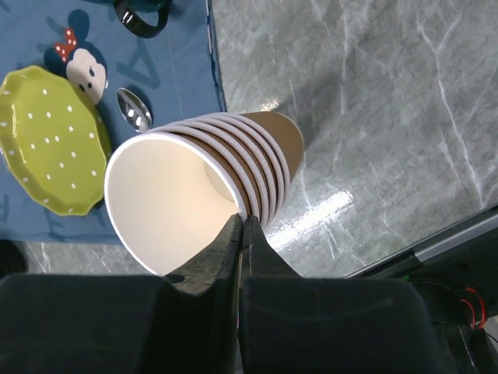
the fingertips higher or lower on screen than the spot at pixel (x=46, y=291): higher
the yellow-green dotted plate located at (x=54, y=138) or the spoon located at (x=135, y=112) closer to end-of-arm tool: the spoon
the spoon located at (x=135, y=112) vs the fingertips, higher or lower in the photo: higher
